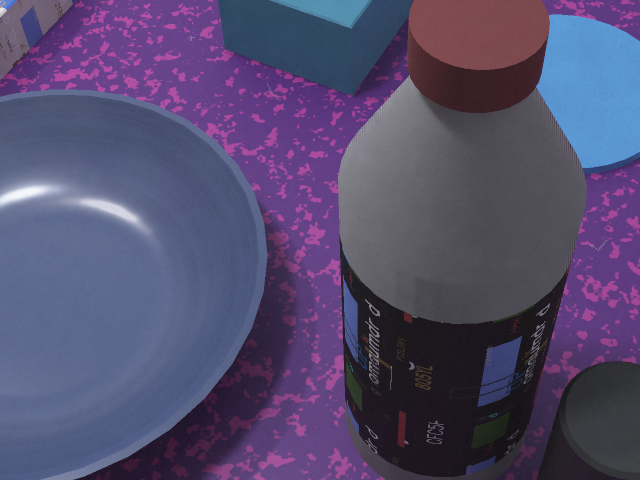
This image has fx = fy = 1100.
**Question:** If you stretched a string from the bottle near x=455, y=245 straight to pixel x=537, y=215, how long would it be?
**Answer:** 2.1 centimeters

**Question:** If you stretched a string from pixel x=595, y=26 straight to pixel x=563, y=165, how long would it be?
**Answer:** 24.2 centimeters

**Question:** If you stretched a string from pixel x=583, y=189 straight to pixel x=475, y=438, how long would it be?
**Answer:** 9.3 centimeters

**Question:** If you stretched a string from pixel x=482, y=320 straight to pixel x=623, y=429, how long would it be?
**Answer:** 5.3 centimeters

